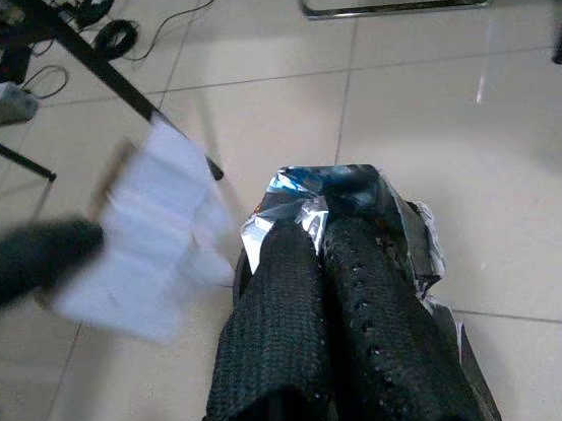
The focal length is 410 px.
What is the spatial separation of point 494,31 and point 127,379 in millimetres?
1057

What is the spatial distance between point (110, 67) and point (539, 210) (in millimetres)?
751

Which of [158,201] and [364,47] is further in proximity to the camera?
[364,47]

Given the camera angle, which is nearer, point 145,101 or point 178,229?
point 178,229

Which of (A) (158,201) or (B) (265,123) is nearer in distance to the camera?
(A) (158,201)

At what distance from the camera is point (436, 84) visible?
0.854 metres

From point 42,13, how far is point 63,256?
0.479 m

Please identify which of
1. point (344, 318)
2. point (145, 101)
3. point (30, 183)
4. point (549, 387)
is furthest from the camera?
point (30, 183)

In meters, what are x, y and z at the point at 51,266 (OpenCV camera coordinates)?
(-0.124, 0.030, 0.224)

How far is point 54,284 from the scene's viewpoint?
23.3 centimetres

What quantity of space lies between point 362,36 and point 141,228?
0.879 meters

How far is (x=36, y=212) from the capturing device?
1153 millimetres

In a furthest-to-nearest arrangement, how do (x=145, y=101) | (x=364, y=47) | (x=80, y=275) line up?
(x=364, y=47) > (x=145, y=101) > (x=80, y=275)

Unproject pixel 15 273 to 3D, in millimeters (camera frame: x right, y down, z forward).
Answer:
(-134, 32, 210)

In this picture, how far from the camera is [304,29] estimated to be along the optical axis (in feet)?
3.460

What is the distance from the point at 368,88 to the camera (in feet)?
2.979

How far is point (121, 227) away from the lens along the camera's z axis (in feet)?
0.840

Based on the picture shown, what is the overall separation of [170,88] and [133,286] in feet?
3.281

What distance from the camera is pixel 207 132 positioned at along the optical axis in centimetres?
102.8

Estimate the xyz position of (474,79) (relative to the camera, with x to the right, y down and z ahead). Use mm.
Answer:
(398, -270, 831)

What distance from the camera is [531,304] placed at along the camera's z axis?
63.4 cm

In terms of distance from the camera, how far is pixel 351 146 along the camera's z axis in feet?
2.844

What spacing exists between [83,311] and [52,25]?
19.36 inches
